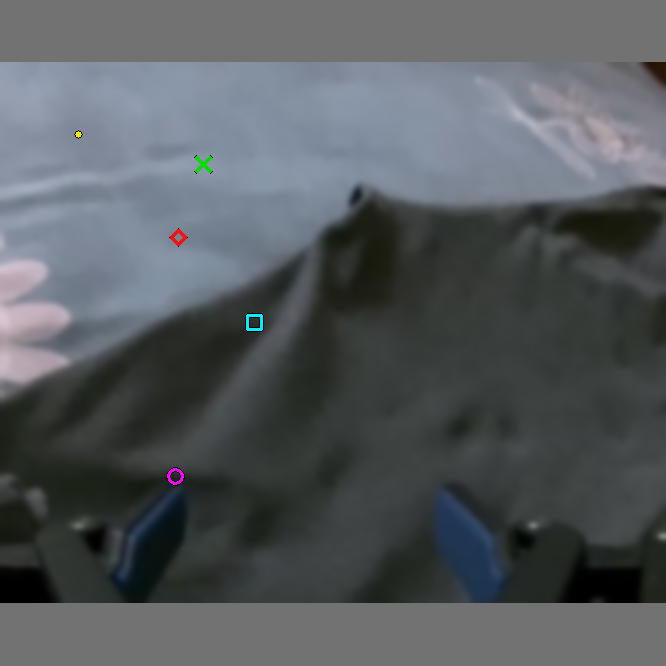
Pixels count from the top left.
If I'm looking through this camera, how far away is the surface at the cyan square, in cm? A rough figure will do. around 22 centimeters
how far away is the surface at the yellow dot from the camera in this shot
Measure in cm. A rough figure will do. around 28 centimeters
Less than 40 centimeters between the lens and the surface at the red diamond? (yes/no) yes
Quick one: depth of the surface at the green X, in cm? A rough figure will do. around 29 centimeters
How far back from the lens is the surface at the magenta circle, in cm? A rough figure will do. around 17 centimeters
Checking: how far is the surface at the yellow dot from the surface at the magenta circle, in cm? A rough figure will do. around 20 centimeters
